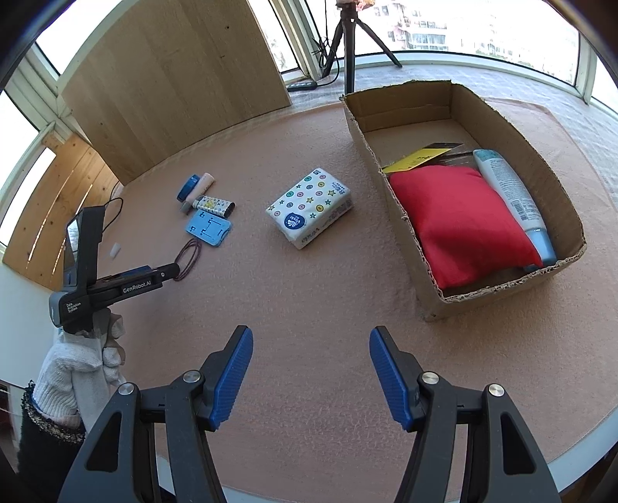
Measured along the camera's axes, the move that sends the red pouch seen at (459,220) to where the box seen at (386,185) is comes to 4 cm to the left, 3 cm up and 3 cm forward.
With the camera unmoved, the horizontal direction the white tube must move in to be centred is left.
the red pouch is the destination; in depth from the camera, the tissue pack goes closer
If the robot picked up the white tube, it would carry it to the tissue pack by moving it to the left in the frame.
